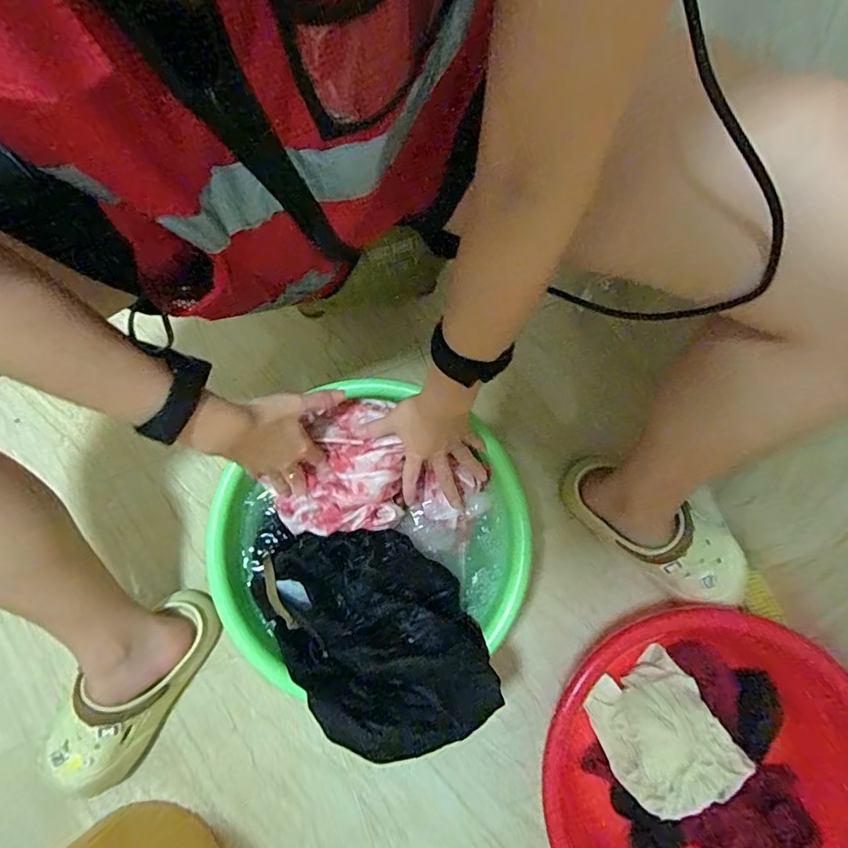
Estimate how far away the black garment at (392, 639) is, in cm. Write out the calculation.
Endpoints: (272, 515), (387, 764)
Actual size ~ 30.3 cm
Size in the image = sqrt((387 - 272)**2 + (764 - 515)**2) = 274 px
Focal length ~ 500 px
Distance = focal length * actual size / size in the image = 500 * 30.3 / 274 = 55.3 cm
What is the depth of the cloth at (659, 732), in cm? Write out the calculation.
Endpoints: (603, 674), (703, 811)
Actual size ~ 20.2 cm
Size in the image = sqrt((703 - 603)**2 + (811 - 674)**2) = 170 px
Distance = focal length * actual size / size in the image = 500 * 20.2 / 170 = 59.4 cm
